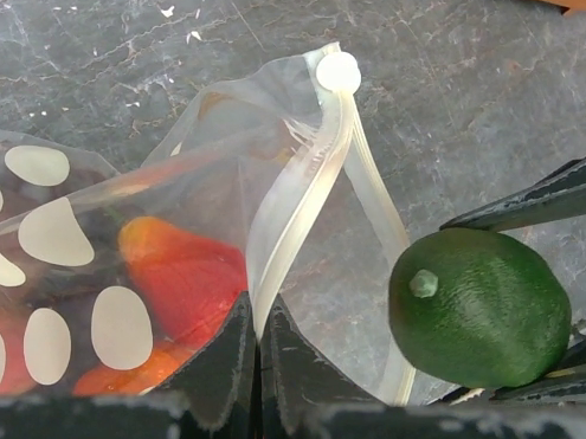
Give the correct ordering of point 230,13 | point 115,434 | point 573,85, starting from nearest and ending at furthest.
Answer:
1. point 115,434
2. point 230,13
3. point 573,85

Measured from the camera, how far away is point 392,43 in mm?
465

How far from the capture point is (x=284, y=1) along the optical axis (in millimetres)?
419

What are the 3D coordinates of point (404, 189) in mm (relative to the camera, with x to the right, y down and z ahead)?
(95, -25, 446)

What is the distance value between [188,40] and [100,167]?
0.389ft

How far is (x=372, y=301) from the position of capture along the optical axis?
414 millimetres

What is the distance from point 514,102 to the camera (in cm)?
52.8

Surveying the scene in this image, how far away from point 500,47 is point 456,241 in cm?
43.9

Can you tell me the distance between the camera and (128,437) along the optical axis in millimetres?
31

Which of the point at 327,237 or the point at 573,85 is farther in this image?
the point at 573,85

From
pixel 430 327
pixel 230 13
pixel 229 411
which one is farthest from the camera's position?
pixel 230 13

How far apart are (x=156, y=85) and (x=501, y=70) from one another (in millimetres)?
350

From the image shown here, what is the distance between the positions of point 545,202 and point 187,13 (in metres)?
0.299

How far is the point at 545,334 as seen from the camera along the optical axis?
0.159 m

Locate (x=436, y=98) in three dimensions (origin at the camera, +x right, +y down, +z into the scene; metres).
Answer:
(0.130, -0.110, 0.479)

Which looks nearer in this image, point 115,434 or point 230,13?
point 115,434

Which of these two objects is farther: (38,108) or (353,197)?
(353,197)

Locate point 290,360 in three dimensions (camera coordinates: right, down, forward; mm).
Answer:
(-1, 26, 93)

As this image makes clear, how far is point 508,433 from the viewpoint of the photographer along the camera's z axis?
33 mm

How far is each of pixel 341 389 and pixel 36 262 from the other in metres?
0.194

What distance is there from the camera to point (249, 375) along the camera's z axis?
8.6 centimetres

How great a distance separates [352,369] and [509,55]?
0.361 m

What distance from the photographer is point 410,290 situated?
0.157 meters
